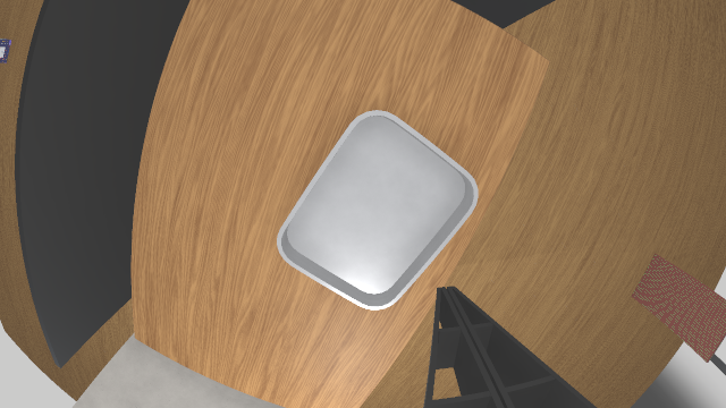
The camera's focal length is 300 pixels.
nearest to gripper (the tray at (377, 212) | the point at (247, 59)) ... tray
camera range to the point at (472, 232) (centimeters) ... 44.4
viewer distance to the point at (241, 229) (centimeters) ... 43.9
